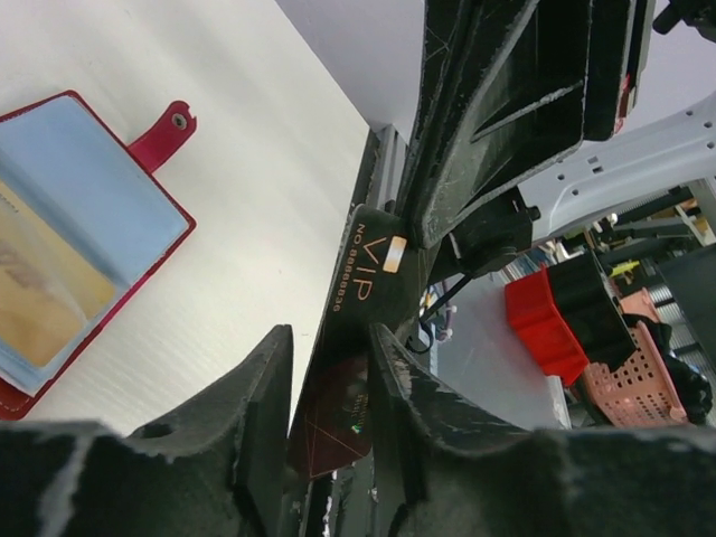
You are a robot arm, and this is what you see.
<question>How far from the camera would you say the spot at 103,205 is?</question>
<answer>24.5 cm</answer>
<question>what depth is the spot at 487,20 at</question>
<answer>14.1 cm</answer>
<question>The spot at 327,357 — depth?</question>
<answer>14.2 cm</answer>
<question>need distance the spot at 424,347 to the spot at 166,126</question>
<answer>33.4 cm</answer>
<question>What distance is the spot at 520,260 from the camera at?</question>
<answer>103.5 cm</answer>
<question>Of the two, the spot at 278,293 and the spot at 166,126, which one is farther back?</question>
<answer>The spot at 278,293</answer>
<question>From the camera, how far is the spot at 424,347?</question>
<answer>50.9 cm</answer>
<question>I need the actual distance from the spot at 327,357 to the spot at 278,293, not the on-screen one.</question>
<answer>21.5 cm</answer>
